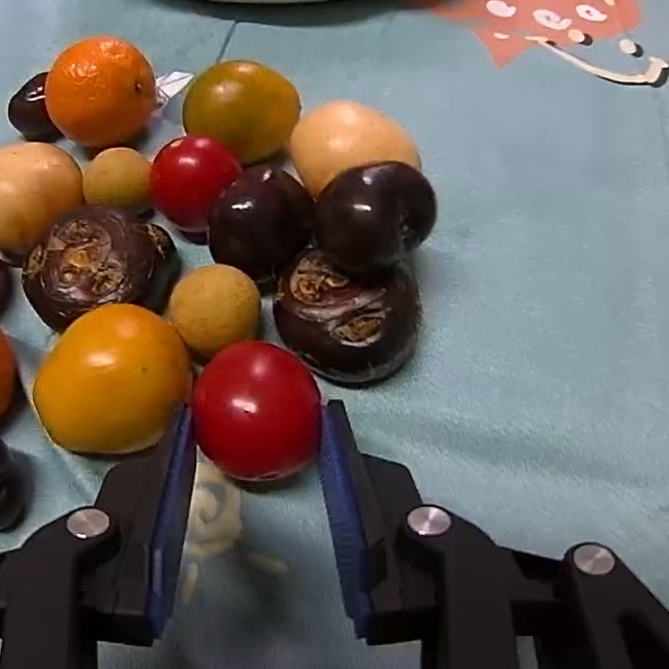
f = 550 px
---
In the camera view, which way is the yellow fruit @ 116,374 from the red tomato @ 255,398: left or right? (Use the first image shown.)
left
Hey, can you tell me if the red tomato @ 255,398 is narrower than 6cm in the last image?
yes
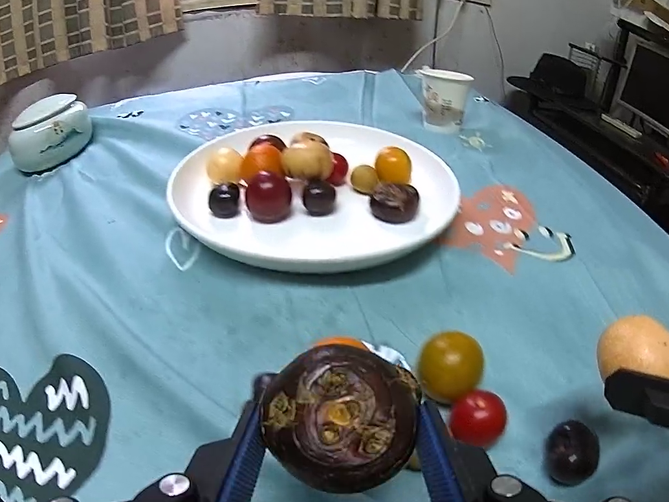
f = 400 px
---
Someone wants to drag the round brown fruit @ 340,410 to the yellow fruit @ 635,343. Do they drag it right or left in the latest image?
right
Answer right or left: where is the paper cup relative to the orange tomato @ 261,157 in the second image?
right
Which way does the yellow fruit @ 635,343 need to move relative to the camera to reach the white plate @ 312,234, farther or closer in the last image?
farther
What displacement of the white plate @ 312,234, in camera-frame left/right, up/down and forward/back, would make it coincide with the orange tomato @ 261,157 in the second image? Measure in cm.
left 4.6cm, then up 7.2cm, then forward 1.2cm
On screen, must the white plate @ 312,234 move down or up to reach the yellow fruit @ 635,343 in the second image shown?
down
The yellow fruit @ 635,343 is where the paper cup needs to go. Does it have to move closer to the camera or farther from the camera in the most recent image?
closer
